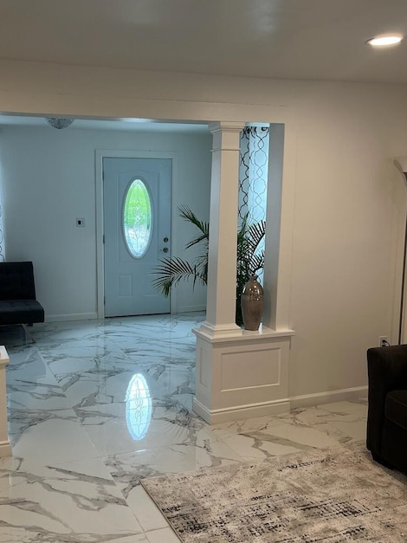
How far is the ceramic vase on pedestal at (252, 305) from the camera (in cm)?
383.0
